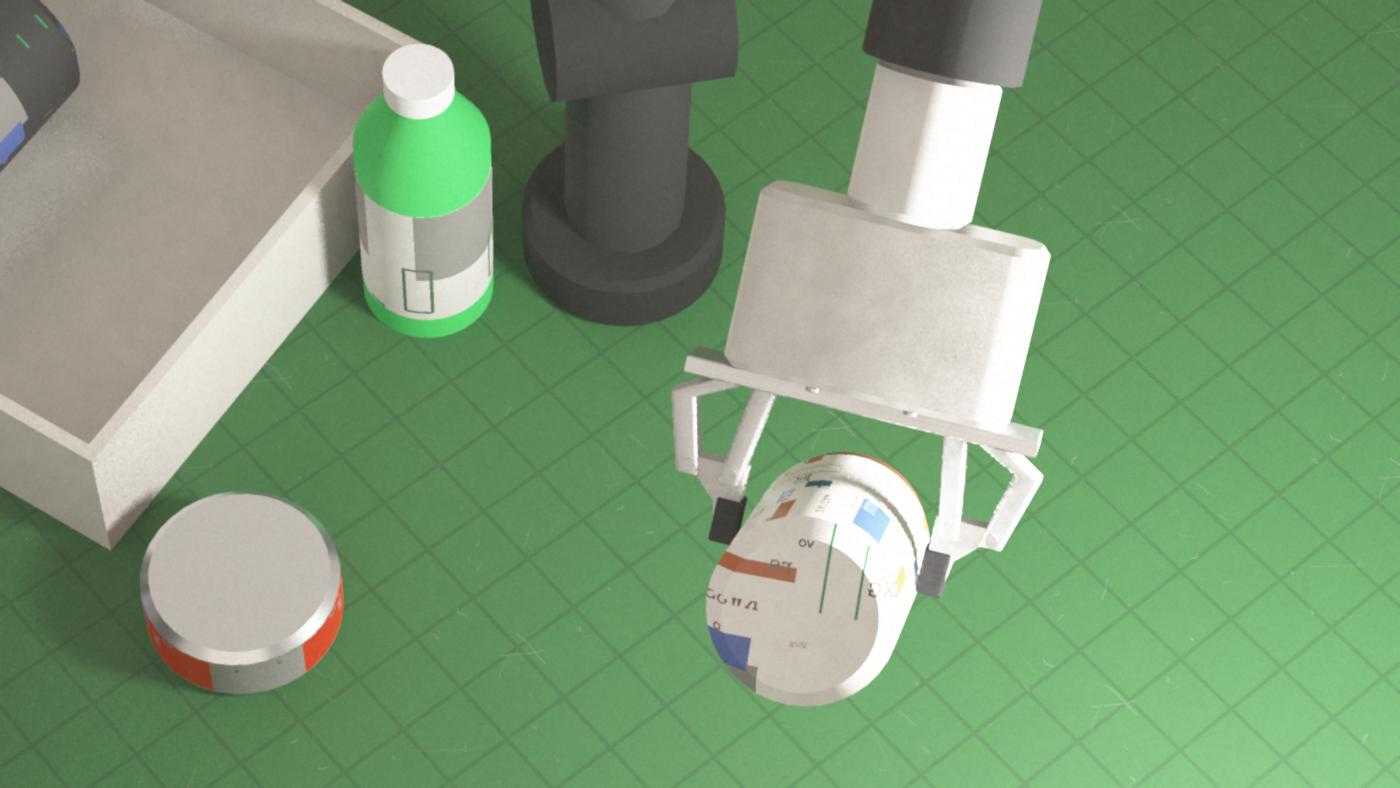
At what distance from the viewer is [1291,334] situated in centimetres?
157.7

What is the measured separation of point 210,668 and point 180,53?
0.346 meters

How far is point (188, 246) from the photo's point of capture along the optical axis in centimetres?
157.5

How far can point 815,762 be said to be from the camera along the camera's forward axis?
145.0 cm

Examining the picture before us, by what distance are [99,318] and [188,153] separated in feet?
0.327

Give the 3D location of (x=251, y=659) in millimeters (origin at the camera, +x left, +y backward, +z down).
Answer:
(188, -1430, 111)

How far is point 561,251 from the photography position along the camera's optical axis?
5.064ft

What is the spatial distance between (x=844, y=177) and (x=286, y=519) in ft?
1.079

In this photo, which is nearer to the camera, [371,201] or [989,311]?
[989,311]

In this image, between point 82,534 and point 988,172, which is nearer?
point 82,534

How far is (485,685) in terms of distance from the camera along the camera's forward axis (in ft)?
4.802

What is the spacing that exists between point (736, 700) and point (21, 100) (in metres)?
0.428

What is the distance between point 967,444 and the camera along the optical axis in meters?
1.159

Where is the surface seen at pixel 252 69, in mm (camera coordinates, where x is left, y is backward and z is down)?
(214, -1632, -155)

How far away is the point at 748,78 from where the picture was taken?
1.644 meters

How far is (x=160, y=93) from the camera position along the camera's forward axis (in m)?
1.622

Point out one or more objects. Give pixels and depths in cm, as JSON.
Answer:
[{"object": "jar", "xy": [819, 580], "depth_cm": 110.9}]
